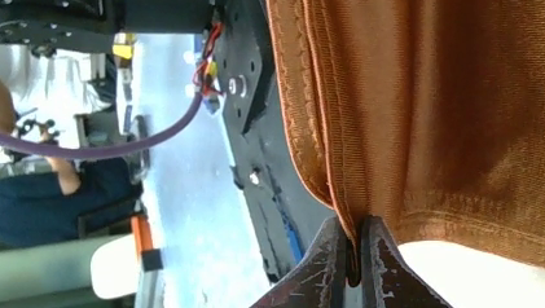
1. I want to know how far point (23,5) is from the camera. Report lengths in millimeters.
312
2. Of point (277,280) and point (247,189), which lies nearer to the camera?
point (277,280)
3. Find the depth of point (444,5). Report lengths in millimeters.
155
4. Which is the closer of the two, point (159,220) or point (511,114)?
point (511,114)
